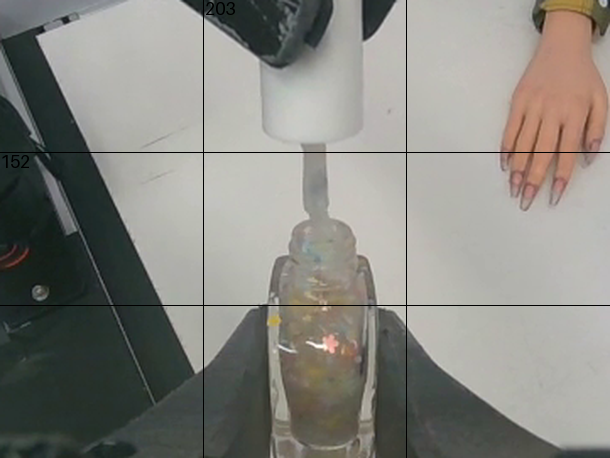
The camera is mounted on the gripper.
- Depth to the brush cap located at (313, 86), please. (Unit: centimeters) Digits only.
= 9.9
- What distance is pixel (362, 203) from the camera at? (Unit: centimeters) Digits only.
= 58.8
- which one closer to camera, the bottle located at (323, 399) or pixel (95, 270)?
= bottle located at (323, 399)
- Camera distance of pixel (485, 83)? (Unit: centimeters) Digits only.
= 65.4
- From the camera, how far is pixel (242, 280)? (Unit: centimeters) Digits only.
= 55.7
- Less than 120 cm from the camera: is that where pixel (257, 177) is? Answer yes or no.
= yes
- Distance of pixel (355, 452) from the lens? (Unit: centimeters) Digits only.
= 12.5
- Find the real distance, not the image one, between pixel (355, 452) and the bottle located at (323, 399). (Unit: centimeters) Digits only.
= 1.4
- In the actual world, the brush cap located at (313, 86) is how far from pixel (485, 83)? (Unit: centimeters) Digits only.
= 59.6
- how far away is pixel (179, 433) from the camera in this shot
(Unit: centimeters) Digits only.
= 8.1
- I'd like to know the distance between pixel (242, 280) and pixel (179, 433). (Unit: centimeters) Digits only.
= 47.8
